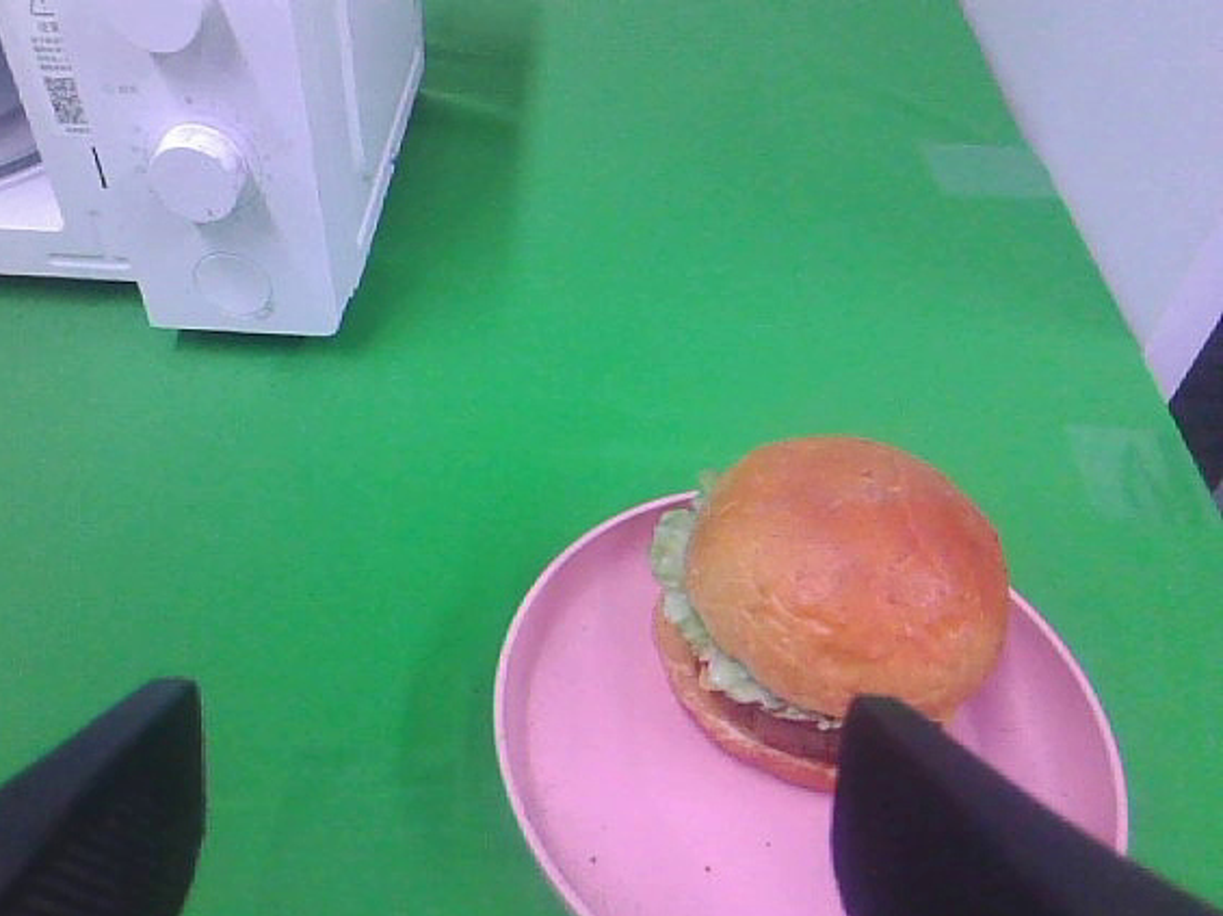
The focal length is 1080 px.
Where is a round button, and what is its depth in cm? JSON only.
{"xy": [195, 174], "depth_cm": 44.0}
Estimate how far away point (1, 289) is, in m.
0.567
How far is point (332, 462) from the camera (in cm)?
48.8
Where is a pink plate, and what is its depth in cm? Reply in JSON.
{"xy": [687, 856], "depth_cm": 36.8}
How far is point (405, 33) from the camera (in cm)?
64.1
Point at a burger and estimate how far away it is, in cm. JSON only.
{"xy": [830, 572], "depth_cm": 33.9}
